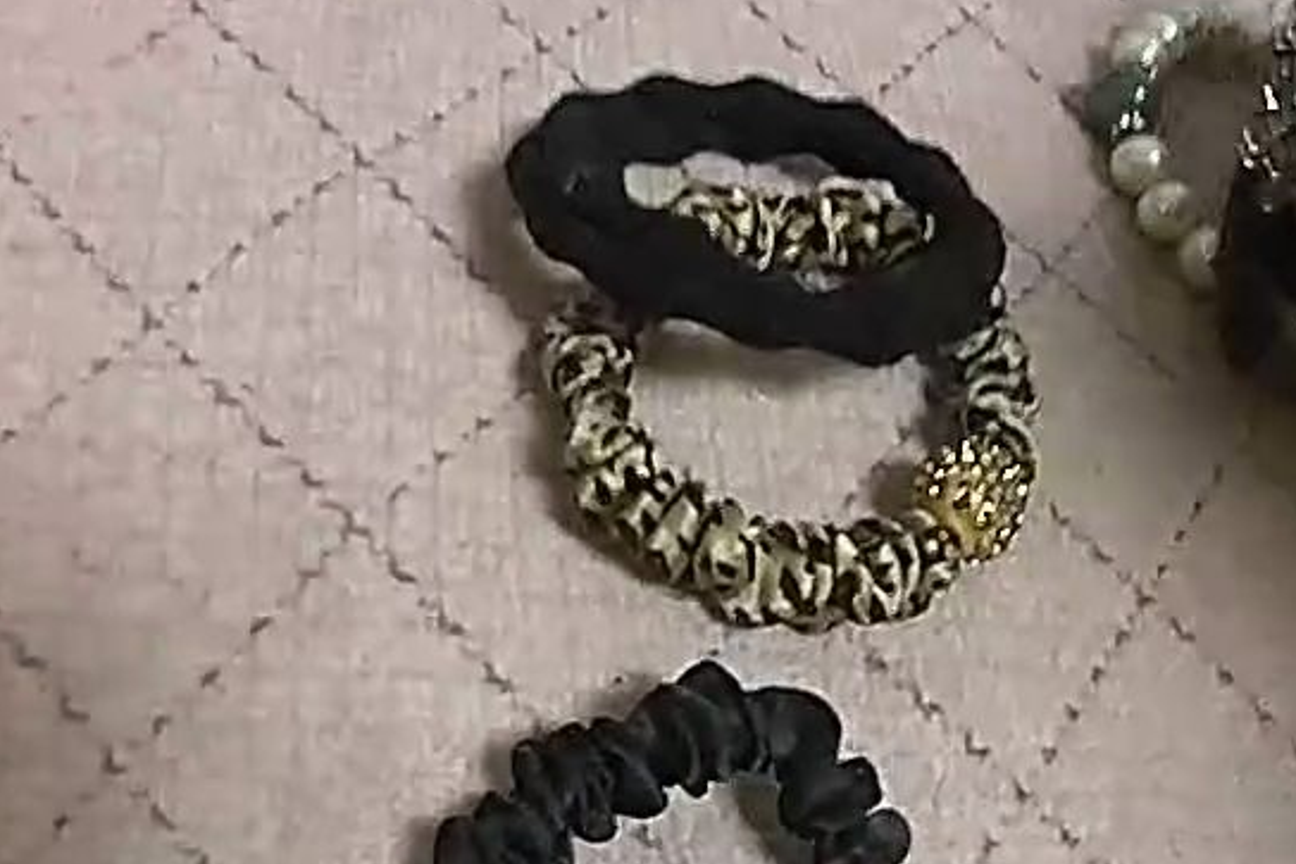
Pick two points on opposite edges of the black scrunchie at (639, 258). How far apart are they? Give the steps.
Actual size ≈ 5.8 cm
Opposite edges: (507, 155), (1002, 267)
Size in pixels = √((1002 − 507)² + (267 − 155)²) = 508 px
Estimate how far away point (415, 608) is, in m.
0.141
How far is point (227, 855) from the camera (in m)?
0.125
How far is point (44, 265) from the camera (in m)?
0.147
